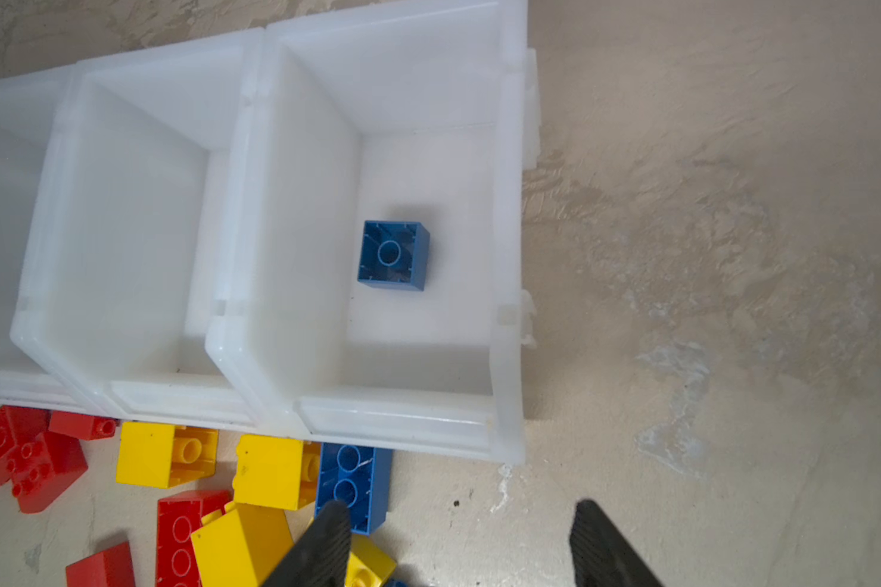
fingertips → the red lego at (100, 577) ... 11.4 in
tip-to-blue lego at (394, 244) offset ... left 1.5 in, then up 0.7 in, then forward 5.7 in
jaw tips to the yellow lego at (167, 455) forward along the gripper's pointing direction ... 4.1 in
the yellow lego at (167, 455) horizontal offset from tool tip ... left 6.6 in
